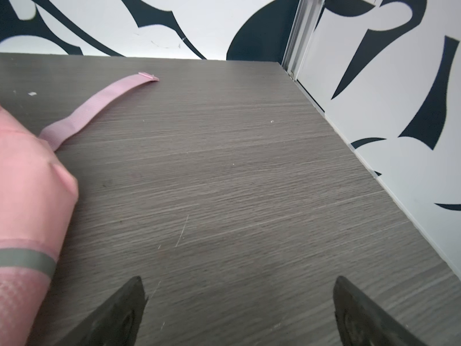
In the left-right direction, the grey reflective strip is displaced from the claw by 0.119 m left.
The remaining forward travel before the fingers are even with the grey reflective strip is 0.013 m.
